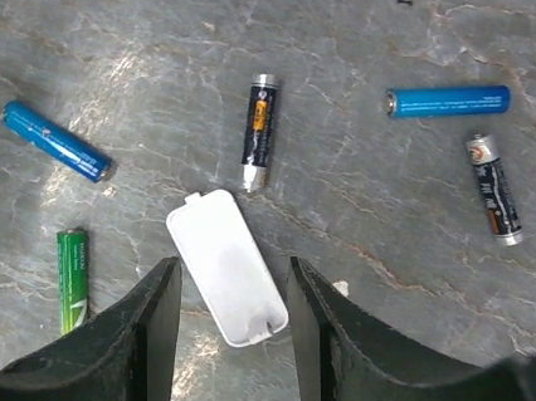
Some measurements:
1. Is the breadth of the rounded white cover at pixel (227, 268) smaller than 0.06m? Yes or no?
yes
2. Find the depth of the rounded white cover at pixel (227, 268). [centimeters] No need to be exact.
Somewhere near 19cm.
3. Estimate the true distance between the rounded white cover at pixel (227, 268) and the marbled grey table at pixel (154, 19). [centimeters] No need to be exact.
10cm or so.
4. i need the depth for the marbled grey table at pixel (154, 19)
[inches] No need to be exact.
That's 7in.
